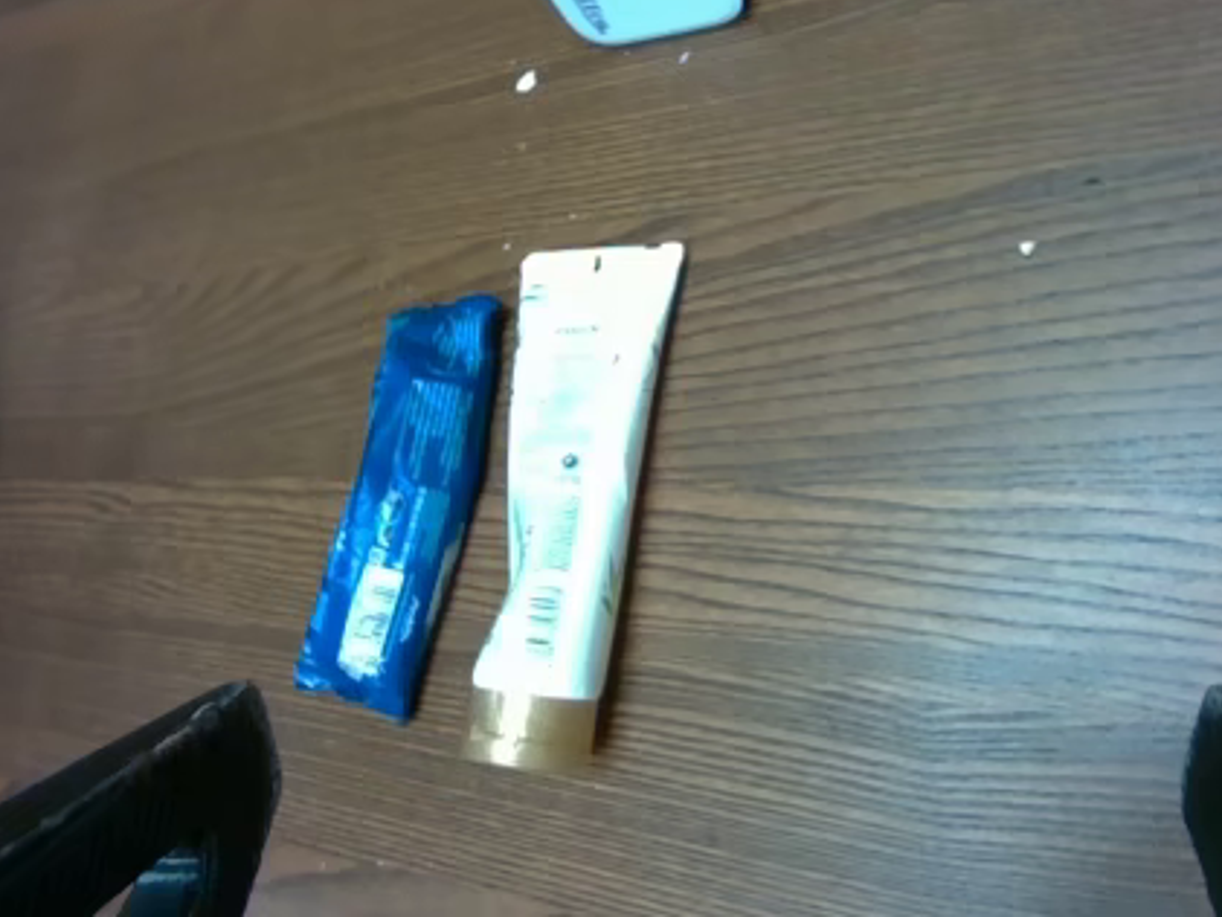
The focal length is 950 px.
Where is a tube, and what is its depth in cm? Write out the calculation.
Location: (596, 291)
Edges: (510, 764), (605, 250)
Apparent span = sqrt((605 - 510)^2 + (764 - 250)^2) = 523 px
Physical span ≈ 21.1 cm
Depth = focal length * physical span / apparent span = 950 * 21.1 / 523 = 38.3 cm
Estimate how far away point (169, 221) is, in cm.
57.8
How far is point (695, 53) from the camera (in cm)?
43.5
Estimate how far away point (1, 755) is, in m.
0.516
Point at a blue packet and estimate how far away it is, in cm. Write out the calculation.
Location: (402, 526)
Edges: (354, 701), (461, 300)
Apparent span = sqrt((461 - 354)^2 + (701 - 300)^2) = 415 px
Physical span ≈ 18.0 cm
Depth = focal length * physical span / apparent span = 950 * 18.0 / 415 = 41.2 cm
